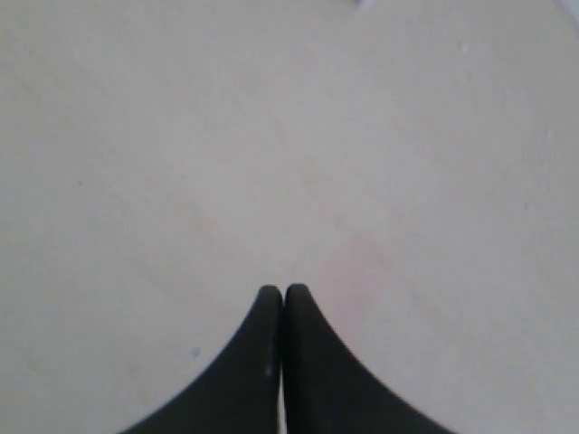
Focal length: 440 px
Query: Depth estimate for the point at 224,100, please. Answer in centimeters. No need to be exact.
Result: 25 centimeters
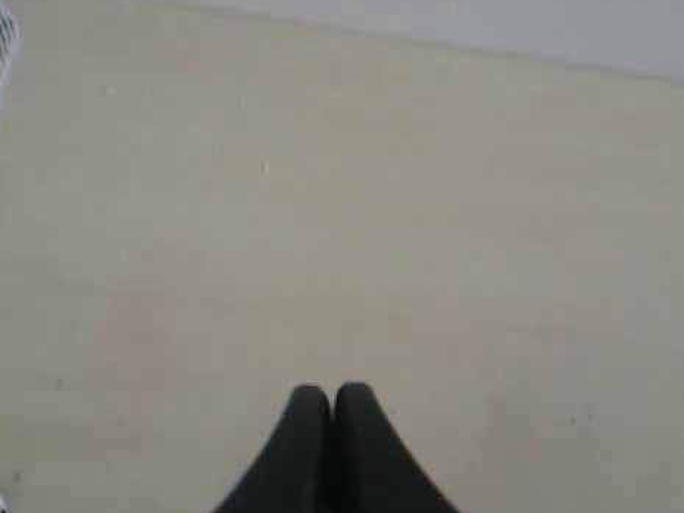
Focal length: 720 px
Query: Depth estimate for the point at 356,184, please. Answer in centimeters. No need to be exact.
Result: 49 centimeters
